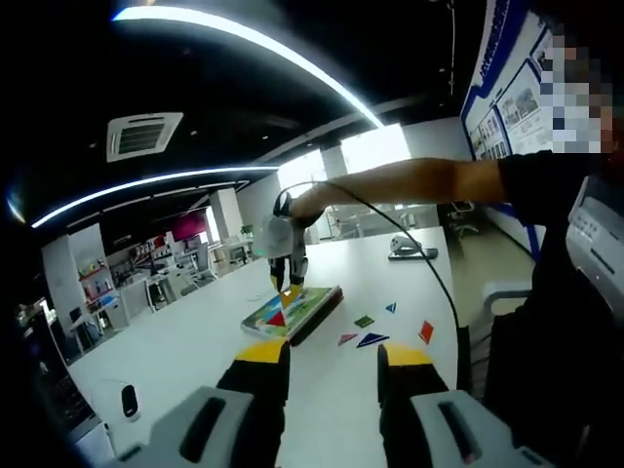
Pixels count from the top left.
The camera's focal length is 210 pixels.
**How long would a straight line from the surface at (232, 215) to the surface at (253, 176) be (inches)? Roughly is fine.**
I get 48 in.

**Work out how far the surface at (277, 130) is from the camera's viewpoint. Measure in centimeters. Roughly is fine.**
337 cm or so.

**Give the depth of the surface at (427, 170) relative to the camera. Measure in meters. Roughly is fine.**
Approximately 0.30 m.

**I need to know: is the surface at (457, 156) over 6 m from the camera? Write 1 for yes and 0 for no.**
0

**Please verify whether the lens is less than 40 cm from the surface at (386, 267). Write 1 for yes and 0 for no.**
0

